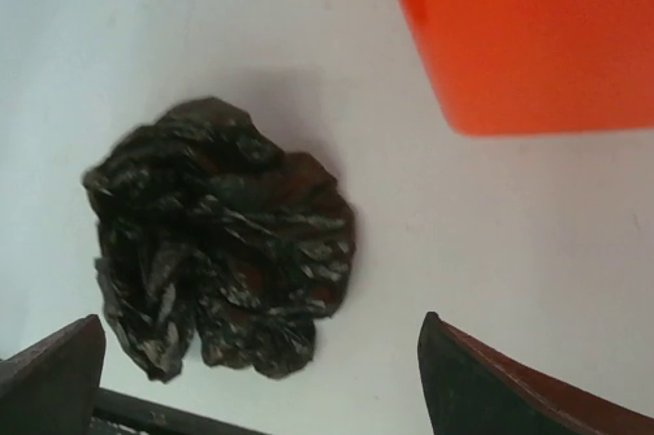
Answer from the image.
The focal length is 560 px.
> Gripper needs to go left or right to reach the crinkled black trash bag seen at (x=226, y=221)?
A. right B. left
B
